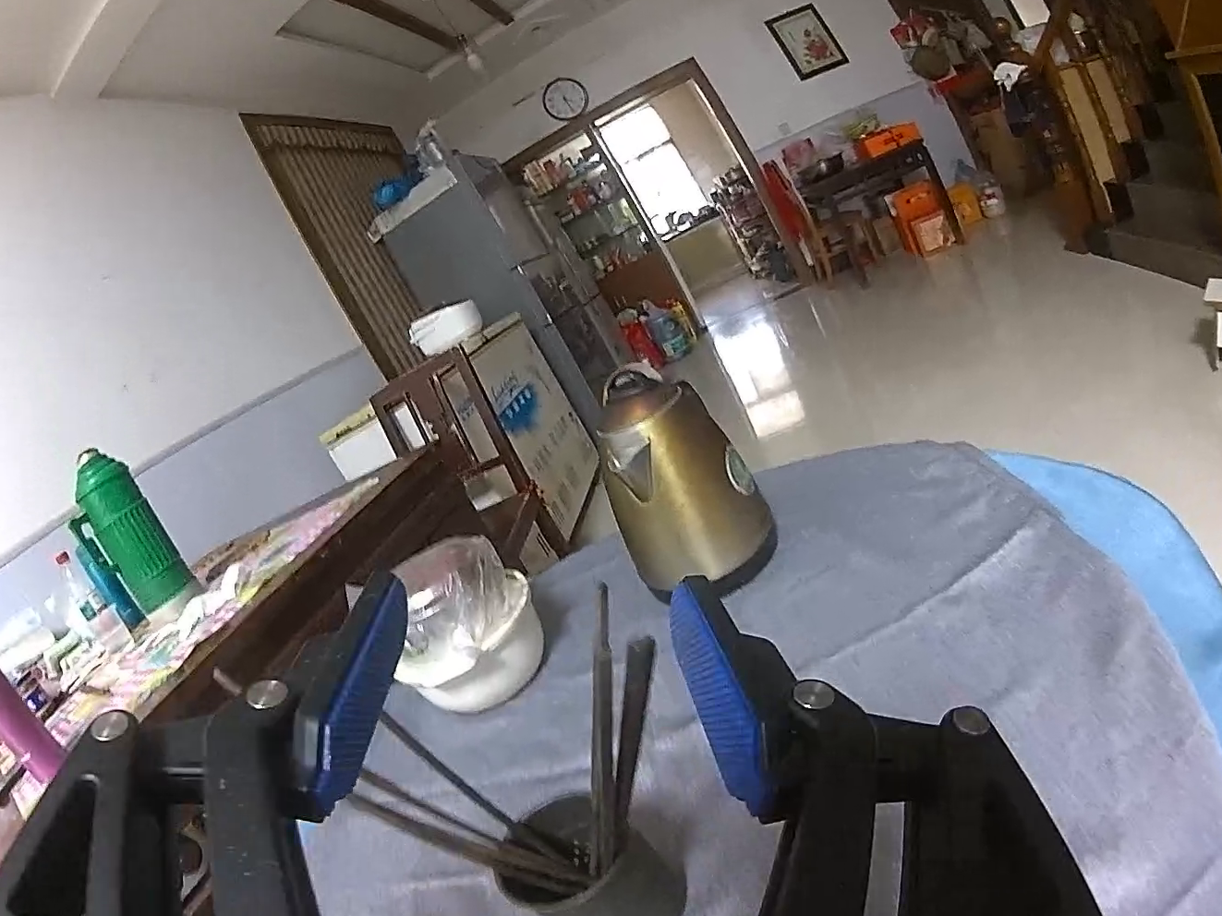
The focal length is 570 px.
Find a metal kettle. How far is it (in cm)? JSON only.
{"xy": [689, 508], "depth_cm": 52.3}
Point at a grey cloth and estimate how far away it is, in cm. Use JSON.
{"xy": [925, 583], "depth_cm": 38.2}
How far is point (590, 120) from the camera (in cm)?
418.1
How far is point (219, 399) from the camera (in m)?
1.854
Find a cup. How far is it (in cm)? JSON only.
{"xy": [627, 909], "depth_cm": 22.2}
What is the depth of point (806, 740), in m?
0.069
